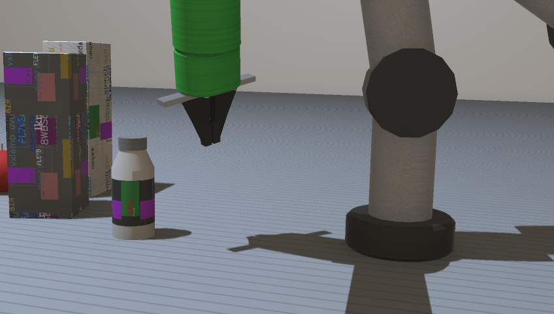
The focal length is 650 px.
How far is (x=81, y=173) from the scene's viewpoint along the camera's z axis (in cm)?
80.2

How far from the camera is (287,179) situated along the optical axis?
1.058 m

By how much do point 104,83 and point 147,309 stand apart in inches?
19.26

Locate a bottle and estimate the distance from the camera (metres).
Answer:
(132, 190), 0.678 metres

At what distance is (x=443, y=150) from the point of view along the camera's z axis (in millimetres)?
1454

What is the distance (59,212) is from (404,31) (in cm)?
44.8

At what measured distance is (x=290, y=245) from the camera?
0.679 m

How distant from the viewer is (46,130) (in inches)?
29.62

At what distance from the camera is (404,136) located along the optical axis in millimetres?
620

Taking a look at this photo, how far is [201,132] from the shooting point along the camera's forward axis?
66.8 centimetres

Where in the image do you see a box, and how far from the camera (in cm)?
[46,134], 75.3 cm

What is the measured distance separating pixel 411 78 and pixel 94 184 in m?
0.487

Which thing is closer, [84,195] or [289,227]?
[289,227]

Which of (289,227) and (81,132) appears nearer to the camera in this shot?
(289,227)

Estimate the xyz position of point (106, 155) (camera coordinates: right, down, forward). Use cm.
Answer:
(-24.4, -0.2, 92.5)

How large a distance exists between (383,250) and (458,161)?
71.3 centimetres

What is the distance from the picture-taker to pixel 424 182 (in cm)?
64.5

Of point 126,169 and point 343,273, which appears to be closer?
point 343,273

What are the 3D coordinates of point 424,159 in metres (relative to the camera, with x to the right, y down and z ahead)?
(0.146, 0.002, 0.641)
